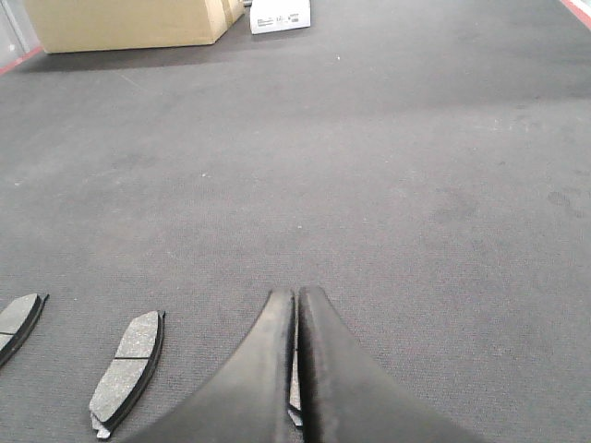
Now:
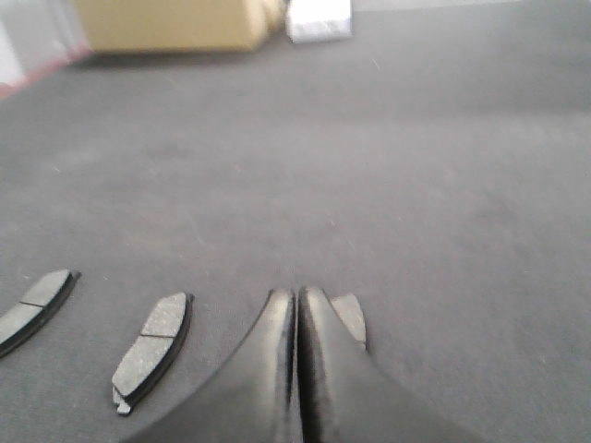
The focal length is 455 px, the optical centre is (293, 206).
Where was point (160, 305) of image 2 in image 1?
[132, 324]
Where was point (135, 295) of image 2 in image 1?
[106, 315]
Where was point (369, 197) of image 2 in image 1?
[335, 199]
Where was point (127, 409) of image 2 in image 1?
[107, 434]
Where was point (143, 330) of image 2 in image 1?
[117, 353]
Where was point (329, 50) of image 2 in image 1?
[289, 42]
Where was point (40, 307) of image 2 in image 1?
[10, 335]
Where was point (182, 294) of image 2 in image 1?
[154, 312]
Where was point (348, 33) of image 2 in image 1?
[307, 22]
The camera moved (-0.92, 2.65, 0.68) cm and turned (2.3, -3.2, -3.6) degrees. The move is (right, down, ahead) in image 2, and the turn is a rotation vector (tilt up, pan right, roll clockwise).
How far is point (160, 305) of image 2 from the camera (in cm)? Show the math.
In image 1: (132, 324)
Lens distortion: small
With the camera's turn undone = (132, 324) rotated by (-2.3, 3.2, 3.6) degrees = (151, 332)
Parallax in y = 332 - 305 = 27 px
Pixels from centre = 332 - 206 = 126 px
Depth = (focal length * move down - pixels from centre * move ahead) / parallax = (455 * 2.65 - 126 * 0.68) / 27 = (1205.75 - 85.68) / 27 = 1120.07 / 27 = 41.5 cm
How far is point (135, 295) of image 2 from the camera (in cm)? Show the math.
In image 1: (106, 315)
Lens distortion: small
With the camera's turn undone = (106, 315) rotated by (-2.3, 3.2, 3.6) degrees = (126, 321)
Parallax in y = 321 - 295 = 26 px
Pixels from centre = 321 - 206 = 115 px
Depth = (focal length * move down - pixels from centre * move ahead) / parallax = (455 * 2.65 - 115 * 0.68) / 26 = (1205.75 - 78.2) / 26 = 1127.55 / 26 = 43.4 cm
